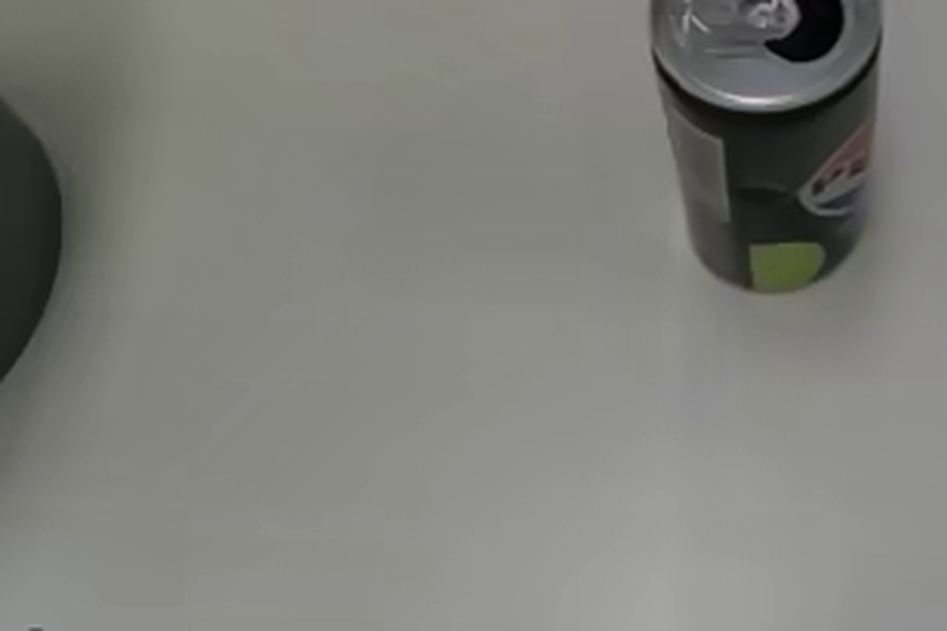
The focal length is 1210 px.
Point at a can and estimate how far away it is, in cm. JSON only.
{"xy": [773, 109], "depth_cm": 26.6}
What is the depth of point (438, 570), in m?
0.346
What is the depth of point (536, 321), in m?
0.368
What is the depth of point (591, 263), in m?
0.372
